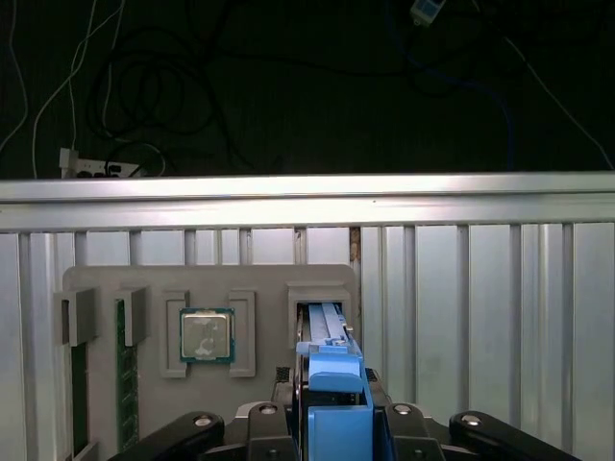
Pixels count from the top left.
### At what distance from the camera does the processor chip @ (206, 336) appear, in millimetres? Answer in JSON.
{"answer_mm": 256}

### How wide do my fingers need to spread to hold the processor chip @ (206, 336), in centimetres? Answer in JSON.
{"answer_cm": 3.6}

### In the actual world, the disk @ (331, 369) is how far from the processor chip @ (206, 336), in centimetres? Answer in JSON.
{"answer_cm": 15.0}

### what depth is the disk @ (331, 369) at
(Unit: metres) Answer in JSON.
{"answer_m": 0.130}

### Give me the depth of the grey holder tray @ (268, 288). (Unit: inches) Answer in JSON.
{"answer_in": 10.6}

